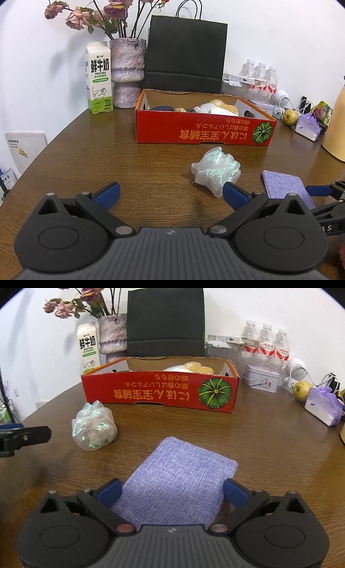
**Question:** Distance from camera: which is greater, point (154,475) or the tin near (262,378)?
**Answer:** tin near (262,378)

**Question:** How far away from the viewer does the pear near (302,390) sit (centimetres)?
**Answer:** 33.4

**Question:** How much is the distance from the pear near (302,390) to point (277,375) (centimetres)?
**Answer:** 8.9

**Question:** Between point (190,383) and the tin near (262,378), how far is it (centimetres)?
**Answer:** 28.1

